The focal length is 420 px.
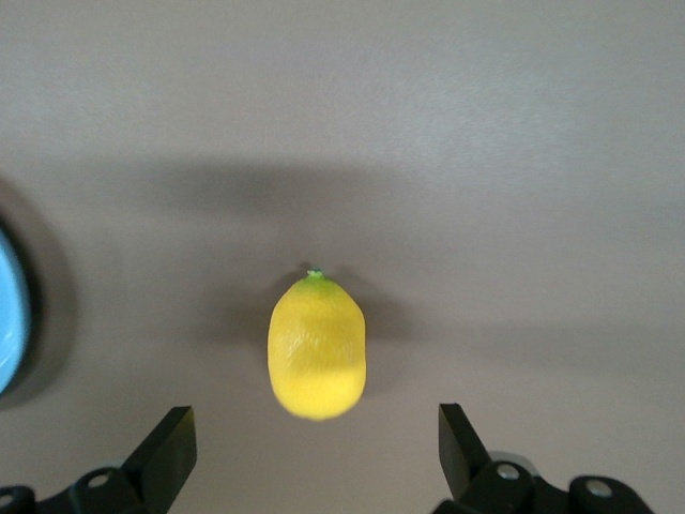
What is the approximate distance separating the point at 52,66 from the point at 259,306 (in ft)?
0.644

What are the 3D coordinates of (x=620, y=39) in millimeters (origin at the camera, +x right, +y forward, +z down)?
(154, 229, -123)

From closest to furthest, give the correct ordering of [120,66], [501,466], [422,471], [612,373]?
[501,466] < [120,66] < [612,373] < [422,471]

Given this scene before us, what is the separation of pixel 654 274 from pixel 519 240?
89 mm

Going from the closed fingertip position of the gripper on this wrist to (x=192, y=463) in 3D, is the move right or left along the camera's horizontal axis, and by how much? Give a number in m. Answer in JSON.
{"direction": "left", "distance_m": 0.043}

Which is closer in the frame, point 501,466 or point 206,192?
point 501,466

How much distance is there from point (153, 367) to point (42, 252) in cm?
11.0

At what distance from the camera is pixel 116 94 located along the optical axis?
254 millimetres

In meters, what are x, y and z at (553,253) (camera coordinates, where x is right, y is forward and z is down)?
(0.132, 0.261, -0.003)

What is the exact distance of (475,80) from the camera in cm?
24.0

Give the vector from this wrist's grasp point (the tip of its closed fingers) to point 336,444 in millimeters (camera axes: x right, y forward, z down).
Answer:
(4, 141, 78)

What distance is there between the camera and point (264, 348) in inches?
11.39

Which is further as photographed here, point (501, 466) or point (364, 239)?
point (364, 239)

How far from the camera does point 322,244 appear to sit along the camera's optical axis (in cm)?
26.9

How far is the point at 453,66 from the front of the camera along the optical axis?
0.238m

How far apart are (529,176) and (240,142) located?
0.585 ft

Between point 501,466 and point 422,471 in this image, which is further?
point 422,471

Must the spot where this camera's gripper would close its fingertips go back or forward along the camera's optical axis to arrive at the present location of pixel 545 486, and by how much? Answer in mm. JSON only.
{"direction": "back", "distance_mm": 60}

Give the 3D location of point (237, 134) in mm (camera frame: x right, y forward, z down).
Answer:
(-67, 256, -77)

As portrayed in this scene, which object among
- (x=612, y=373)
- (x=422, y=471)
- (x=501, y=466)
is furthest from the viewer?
(x=422, y=471)

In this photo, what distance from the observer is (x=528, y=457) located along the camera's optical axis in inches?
11.69

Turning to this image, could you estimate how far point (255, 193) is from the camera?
26.4cm

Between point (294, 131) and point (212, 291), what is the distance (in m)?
0.120

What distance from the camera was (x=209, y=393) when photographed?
11.86 inches

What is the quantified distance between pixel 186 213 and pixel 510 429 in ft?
0.881

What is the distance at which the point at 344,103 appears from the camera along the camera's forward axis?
247 millimetres

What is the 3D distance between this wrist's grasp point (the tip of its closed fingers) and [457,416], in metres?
0.056
